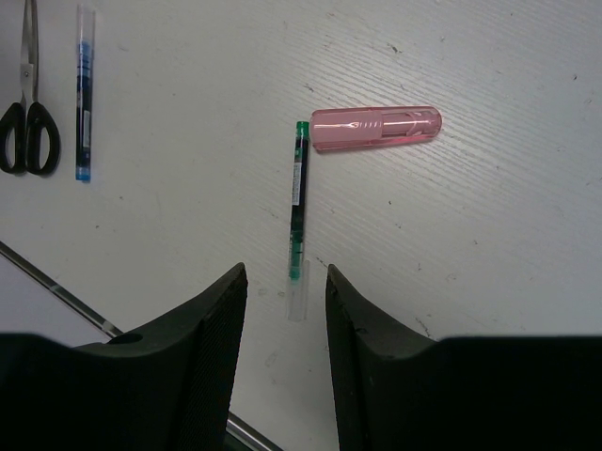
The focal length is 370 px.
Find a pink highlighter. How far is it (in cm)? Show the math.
Position in the image: (374, 126)
Opposite edges: (309, 131), (442, 121)
Apparent size = √((442 - 309)² + (131 - 121)²) = 133 px
Actual size ≈ 8.6 cm
Distance from the camera = focal length × actual size / apparent size = 370 × 8.6 / 133 = 23.9 cm
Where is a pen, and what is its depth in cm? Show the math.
Position in the image: (297, 279)
Opposite edges: (296, 320), (303, 121)
Apparent size = √((303 - 296)² + (320 - 121)²) = 199 px
Actual size ≈ 14.4 cm
Distance from the camera = focal length × actual size / apparent size = 370 × 14.4 / 199 = 26.8 cm
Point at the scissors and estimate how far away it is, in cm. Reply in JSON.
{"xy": [28, 124], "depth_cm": 31.8}
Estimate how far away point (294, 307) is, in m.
0.274
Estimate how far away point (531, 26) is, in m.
0.224
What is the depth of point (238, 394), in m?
0.291
